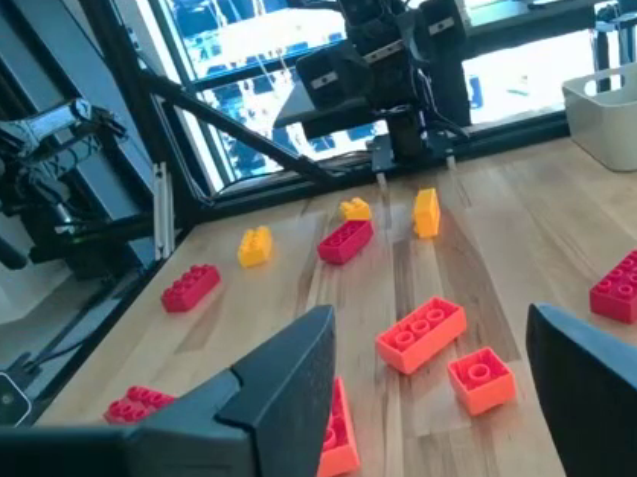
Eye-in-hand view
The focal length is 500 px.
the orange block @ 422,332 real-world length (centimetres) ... 6.9
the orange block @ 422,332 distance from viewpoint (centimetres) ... 36.0
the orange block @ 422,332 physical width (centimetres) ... 3.5
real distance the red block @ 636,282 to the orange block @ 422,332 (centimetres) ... 15.9
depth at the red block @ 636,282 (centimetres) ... 35.7
